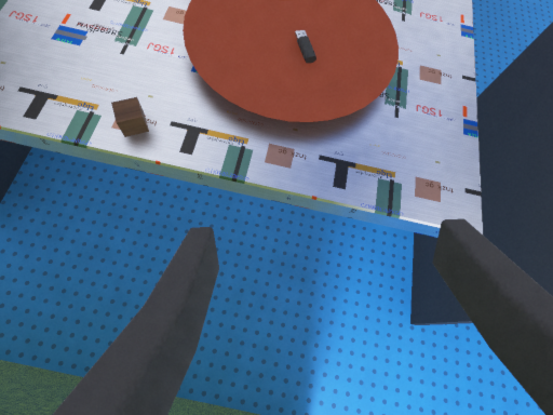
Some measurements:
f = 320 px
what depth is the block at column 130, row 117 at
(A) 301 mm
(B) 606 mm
(A) 301 mm
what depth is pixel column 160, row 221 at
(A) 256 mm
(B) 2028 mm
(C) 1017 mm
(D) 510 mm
(C) 1017 mm
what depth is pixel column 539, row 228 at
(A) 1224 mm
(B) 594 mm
(B) 594 mm
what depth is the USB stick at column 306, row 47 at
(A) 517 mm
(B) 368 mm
(B) 368 mm
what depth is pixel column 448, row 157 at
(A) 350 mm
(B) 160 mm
(A) 350 mm
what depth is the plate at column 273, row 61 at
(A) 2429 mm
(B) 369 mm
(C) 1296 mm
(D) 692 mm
(B) 369 mm
